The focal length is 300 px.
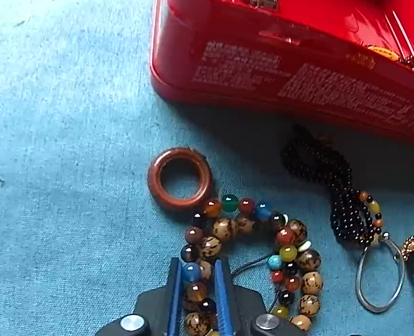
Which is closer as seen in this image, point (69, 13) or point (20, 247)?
point (20, 247)

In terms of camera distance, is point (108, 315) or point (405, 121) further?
point (405, 121)

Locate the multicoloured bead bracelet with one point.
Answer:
(246, 261)

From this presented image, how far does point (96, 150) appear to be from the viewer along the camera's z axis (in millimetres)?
131

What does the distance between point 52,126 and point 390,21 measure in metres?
0.35

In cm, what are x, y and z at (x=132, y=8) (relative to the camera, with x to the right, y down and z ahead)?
(-4.6, -10.3, 16.4)

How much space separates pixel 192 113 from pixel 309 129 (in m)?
0.07

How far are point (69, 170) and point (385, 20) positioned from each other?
34.7 cm

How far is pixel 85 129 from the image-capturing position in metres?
0.13

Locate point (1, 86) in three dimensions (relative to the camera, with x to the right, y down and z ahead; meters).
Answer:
(-0.109, -0.046, 0.126)

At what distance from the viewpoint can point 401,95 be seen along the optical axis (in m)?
0.14

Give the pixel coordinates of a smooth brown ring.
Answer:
(180,176)

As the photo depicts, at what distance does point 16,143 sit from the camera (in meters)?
0.12

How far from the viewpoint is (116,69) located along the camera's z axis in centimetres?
14.8

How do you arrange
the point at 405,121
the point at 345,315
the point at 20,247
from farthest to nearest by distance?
1. the point at 405,121
2. the point at 345,315
3. the point at 20,247

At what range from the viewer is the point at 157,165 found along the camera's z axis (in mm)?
131

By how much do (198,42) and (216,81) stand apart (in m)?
0.03

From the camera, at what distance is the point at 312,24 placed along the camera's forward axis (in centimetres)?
21.0

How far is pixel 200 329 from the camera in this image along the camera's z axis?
11.3 centimetres
